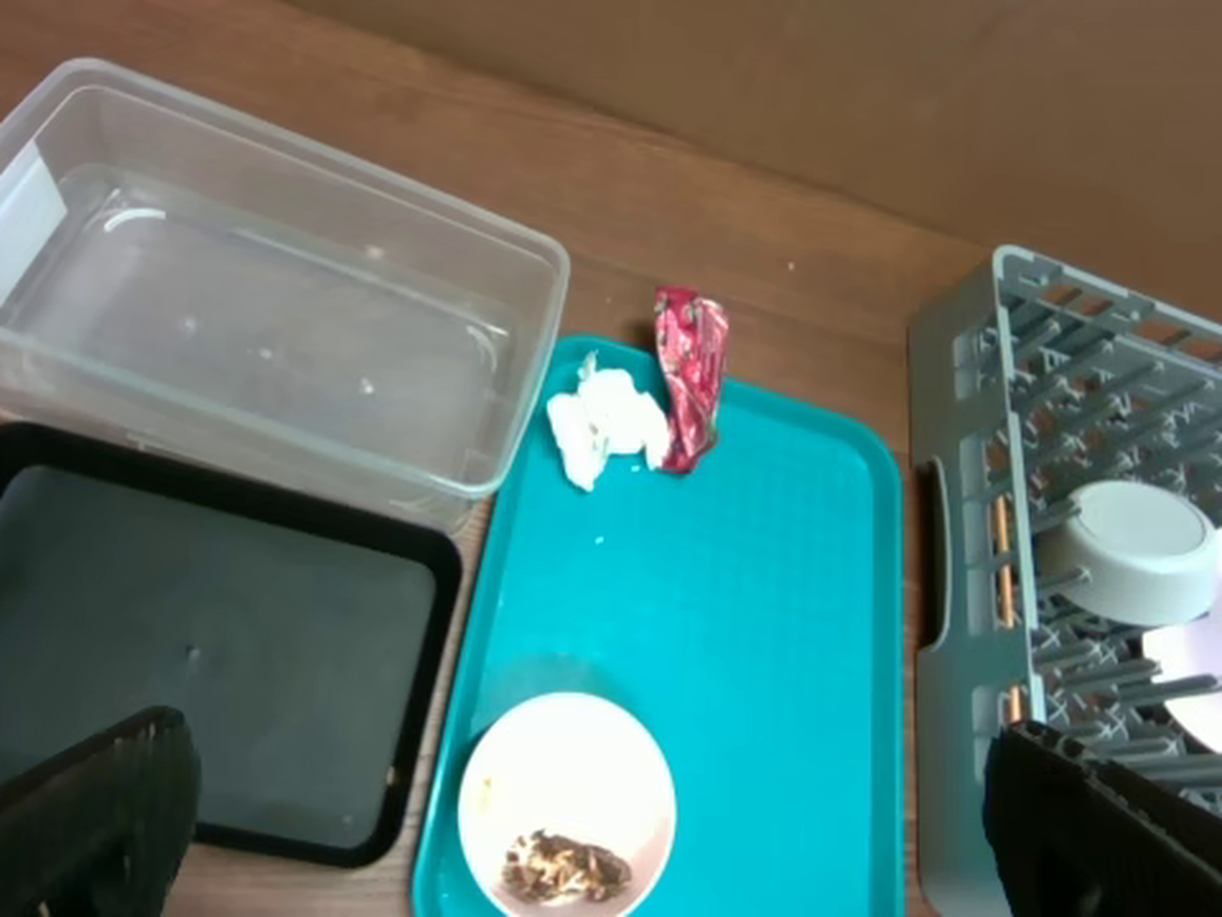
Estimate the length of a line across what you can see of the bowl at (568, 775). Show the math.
Real size ≈ 12.1 cm
Edge pixels: (459, 804), (675, 804)
Size in the image = 675 − 459 = 216 px
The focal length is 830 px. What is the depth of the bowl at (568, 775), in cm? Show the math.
Distance = focal length × real size / size in the image = 830 × 12.1 / 216 = 46.5 cm
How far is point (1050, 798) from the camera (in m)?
0.084
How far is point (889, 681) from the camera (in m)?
0.580
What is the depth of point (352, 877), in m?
0.439
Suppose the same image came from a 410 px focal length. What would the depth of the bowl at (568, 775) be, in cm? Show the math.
Distance = focal length × real size / size in the image = 410 × 12.1 / 216 = 23.0 cm
